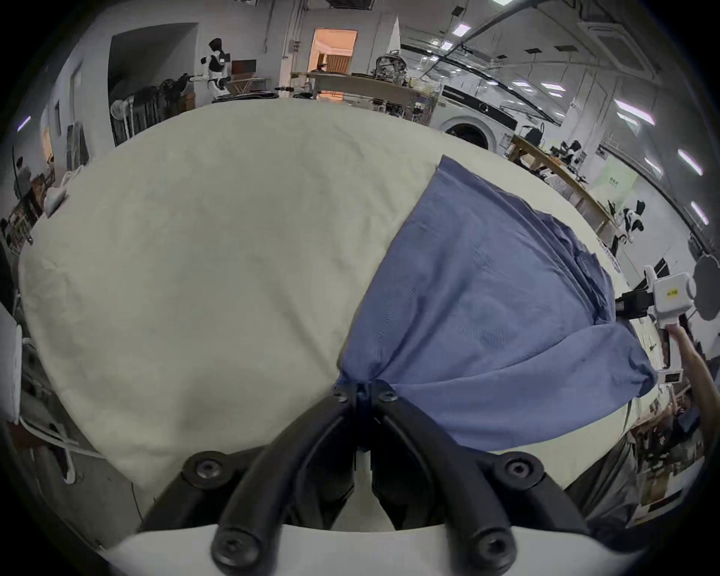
Find the distance between point (322, 108) and the camera.
=> Measured from the camera, point (322, 108) is 516mm away.
From the camera's point of view, which is nearer: point (391, 119) or point (345, 113)?
=> Of point (345, 113) and point (391, 119), the one nearer the lens is point (345, 113).
Distance of point (405, 110) from camera < 2500mm?
=> Yep
